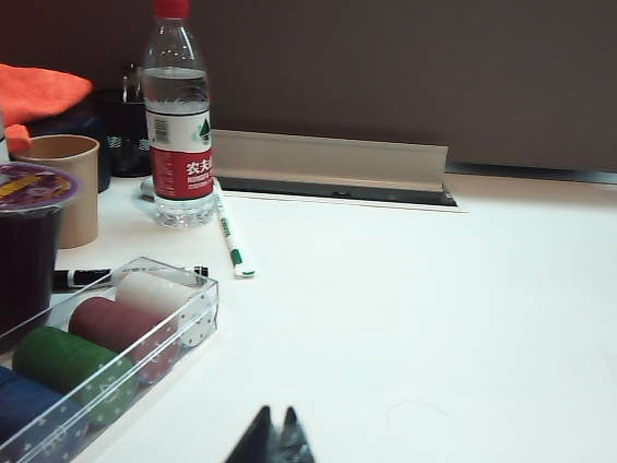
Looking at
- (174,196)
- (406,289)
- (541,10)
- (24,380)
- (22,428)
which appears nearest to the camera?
(22,428)

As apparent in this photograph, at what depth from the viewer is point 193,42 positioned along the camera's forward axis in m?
0.480

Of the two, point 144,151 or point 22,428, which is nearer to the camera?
point 22,428

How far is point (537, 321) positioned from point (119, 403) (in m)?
0.331

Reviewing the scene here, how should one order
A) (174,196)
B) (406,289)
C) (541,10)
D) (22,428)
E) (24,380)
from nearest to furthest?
(22,428) → (24,380) → (406,289) → (174,196) → (541,10)

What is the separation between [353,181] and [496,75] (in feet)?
0.802

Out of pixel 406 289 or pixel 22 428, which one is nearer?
pixel 22 428

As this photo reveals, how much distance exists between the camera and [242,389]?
329mm

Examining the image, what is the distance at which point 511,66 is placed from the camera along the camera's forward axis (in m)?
0.672

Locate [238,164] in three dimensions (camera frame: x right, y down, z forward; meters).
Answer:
(-0.100, -0.096, 0.713)

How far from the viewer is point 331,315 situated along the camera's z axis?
40.9 cm

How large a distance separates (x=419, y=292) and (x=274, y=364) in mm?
163

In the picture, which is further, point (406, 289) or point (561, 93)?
point (561, 93)

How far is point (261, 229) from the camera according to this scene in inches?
21.55

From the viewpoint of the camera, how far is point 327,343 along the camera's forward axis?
376 millimetres

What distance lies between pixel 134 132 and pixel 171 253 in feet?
0.803

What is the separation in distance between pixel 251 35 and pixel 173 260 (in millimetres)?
357

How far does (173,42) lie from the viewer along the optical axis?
46.3cm

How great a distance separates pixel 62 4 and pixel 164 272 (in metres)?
0.489

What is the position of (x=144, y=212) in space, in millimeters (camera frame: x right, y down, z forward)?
(-185, -22, 569)

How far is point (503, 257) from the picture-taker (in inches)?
20.61

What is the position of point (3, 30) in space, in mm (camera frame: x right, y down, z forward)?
(-416, -275, 689)

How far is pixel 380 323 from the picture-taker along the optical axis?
0.404 metres
